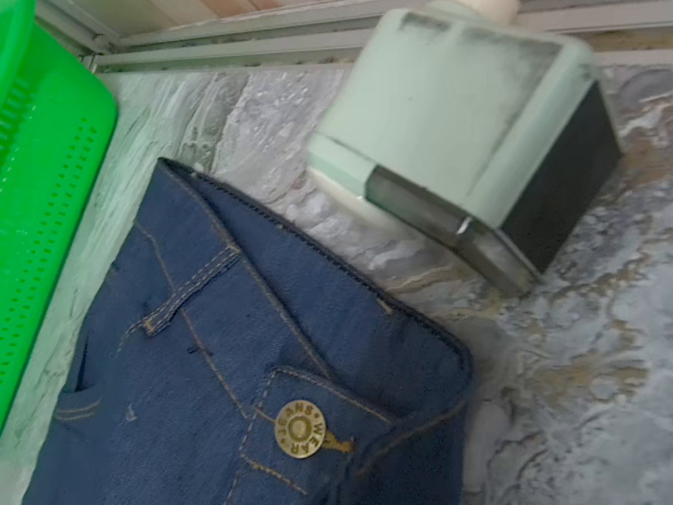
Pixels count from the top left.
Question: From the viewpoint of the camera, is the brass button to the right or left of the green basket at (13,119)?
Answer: right

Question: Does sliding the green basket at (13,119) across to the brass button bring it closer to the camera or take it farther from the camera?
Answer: closer

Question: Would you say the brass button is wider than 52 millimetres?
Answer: no

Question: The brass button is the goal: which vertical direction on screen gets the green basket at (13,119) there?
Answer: down

